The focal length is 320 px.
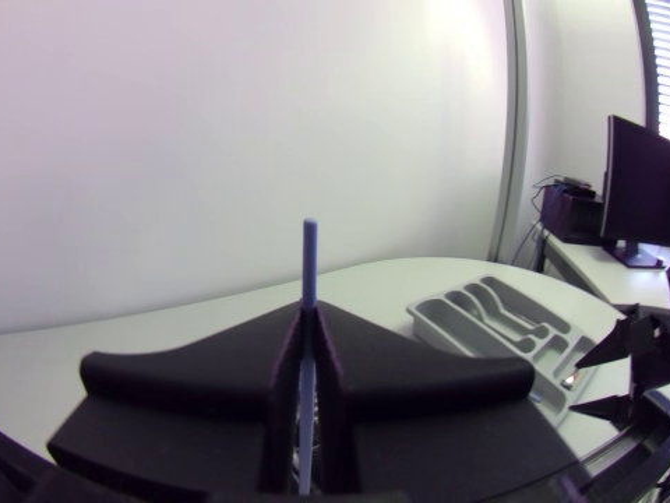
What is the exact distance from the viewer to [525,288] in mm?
760

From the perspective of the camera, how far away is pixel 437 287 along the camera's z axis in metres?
0.77

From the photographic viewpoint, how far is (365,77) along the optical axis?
2.347ft

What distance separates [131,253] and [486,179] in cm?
124.5

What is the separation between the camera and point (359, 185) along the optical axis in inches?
32.17

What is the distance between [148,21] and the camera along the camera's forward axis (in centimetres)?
40.5

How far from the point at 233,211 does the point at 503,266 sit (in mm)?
795

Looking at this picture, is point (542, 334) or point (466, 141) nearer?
point (542, 334)

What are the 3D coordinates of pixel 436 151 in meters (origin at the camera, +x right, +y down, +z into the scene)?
(0.330, -0.314, 0.946)

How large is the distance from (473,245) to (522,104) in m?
0.66

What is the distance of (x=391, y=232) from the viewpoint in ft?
3.10

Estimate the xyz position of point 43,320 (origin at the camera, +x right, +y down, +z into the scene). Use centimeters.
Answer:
(-63.1, 17.1, 46.4)

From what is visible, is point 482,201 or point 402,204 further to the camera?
point 482,201

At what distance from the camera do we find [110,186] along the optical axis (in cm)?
48.9

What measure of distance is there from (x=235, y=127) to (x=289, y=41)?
23.5 centimetres

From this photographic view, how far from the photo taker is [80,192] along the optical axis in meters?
0.45

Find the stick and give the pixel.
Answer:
(309,273)

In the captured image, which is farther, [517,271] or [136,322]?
[517,271]
